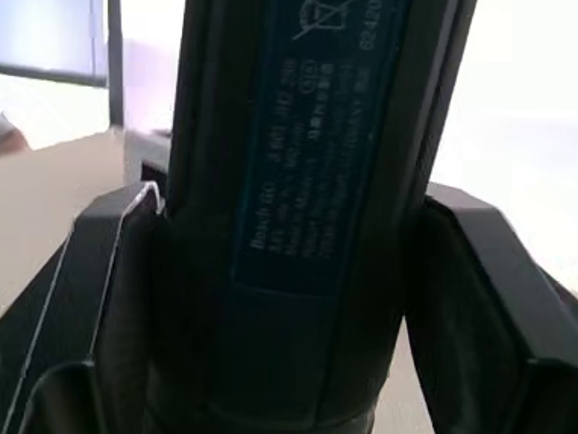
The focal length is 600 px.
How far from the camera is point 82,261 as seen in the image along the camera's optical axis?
0.07m

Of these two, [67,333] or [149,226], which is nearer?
[67,333]

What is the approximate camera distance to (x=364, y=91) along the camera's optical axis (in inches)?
2.68

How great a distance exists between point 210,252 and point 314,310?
0.01 meters

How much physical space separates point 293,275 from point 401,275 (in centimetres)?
1.6

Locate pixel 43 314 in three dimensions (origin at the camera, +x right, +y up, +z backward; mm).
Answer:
(-27, -11, -61)

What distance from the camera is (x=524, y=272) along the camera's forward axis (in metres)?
0.07

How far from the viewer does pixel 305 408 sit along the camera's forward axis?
8.4 cm

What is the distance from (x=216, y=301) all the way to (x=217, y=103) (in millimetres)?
27

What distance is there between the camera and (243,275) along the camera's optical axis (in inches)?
3.01

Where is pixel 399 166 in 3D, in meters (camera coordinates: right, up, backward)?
(0.013, 0.006, -0.073)

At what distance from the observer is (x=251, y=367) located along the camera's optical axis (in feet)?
0.27

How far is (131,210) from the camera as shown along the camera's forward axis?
0.08 m

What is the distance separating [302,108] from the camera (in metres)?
0.07

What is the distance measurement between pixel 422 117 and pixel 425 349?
0.104ft

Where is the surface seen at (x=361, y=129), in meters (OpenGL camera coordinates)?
(0.008, 0.010, -0.070)

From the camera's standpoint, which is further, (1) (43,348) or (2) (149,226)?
(2) (149,226)

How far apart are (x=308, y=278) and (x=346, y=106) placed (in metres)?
0.02

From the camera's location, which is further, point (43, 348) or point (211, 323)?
point (211, 323)

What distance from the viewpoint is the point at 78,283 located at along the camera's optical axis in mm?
64

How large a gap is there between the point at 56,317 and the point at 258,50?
37 millimetres
